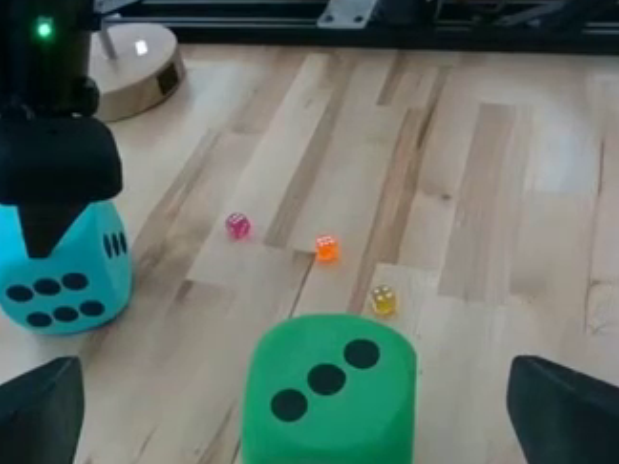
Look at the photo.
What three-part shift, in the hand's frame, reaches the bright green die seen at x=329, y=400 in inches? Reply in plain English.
1.1 inches right, 3.7 inches down and 5.7 inches forward from the fingertips.
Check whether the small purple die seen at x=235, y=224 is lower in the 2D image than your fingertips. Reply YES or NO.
NO.
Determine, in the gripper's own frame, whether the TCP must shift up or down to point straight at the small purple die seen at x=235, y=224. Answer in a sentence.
In the end effector's frame, the vertical direction toward the small purple die seen at x=235, y=224 is down.
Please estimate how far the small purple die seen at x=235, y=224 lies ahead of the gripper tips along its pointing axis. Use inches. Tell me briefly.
About 14.3 inches, forward only.
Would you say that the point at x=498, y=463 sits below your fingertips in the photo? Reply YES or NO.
YES.
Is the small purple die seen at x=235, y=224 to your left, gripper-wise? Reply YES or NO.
YES
